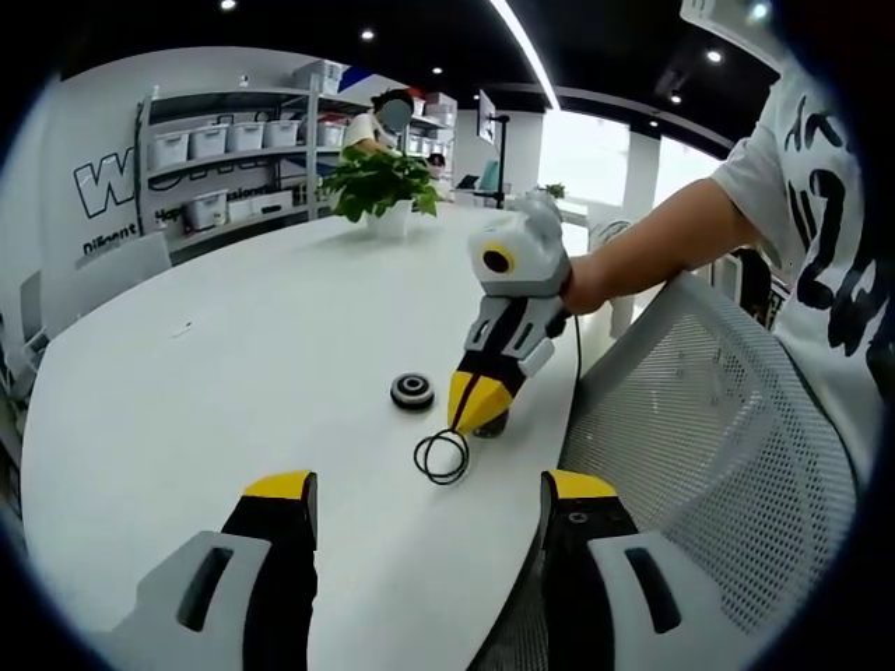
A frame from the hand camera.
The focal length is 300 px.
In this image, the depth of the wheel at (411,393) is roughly 11 inches.
